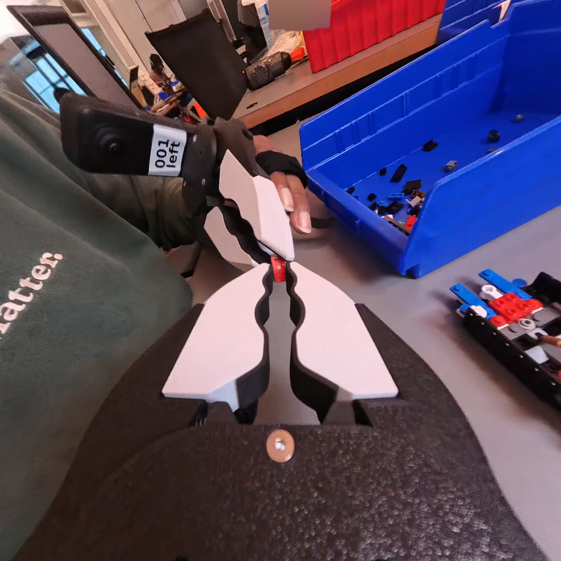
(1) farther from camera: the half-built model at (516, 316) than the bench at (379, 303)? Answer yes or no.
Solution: No
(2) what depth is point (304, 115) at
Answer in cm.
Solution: 64.1 cm
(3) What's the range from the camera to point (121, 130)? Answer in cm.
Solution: 15.9 cm
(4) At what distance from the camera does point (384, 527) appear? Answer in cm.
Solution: 3.9 cm
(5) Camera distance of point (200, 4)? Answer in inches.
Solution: 178.8 in
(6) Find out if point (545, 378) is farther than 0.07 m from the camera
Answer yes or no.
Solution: Yes
